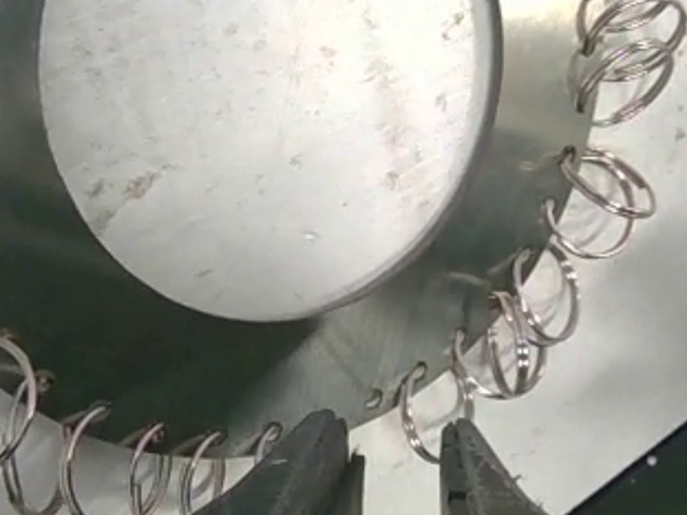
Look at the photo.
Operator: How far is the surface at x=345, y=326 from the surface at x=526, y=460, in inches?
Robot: 2.7 inches
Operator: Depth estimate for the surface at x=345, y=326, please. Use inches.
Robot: 7.4 inches
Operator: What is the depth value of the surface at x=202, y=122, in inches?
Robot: 6.4 inches
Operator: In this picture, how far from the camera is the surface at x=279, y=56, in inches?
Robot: 6.6 inches
